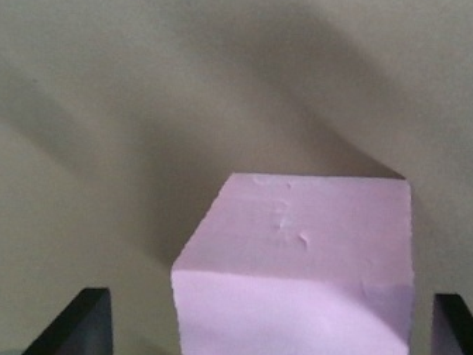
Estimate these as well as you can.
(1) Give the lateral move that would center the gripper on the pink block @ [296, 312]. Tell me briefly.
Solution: It comes to 0.8 centimeters to the right.
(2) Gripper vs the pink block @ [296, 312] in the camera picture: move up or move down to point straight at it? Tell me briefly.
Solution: Head up to aim at the pink block @ [296, 312].
